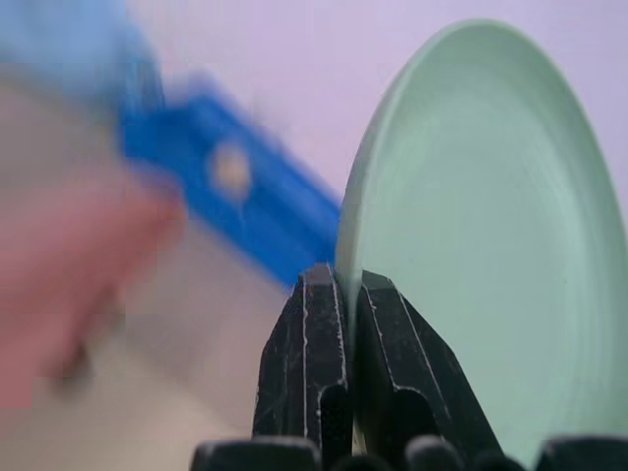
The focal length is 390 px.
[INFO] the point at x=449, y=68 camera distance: 5.0in
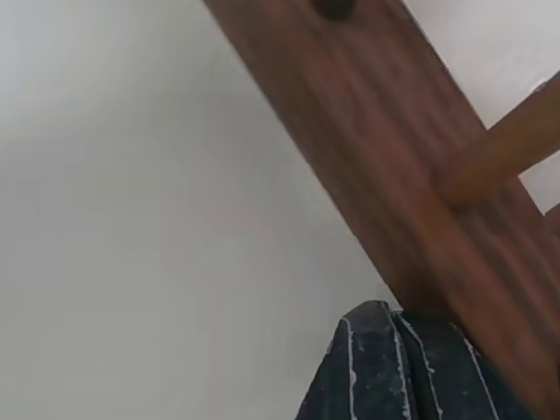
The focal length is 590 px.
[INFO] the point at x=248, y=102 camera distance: 4.7in
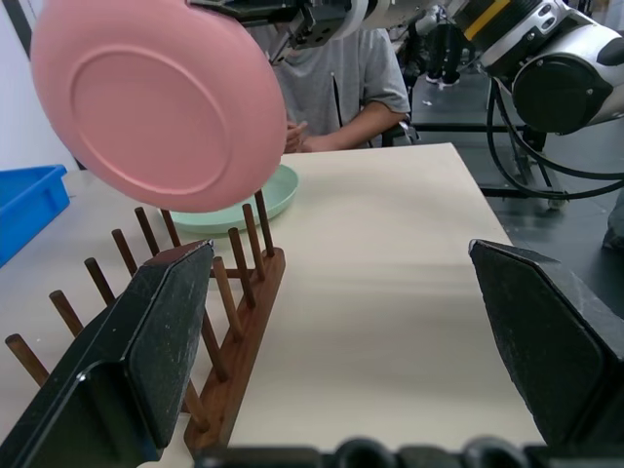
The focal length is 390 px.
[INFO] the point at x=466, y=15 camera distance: 11.4in
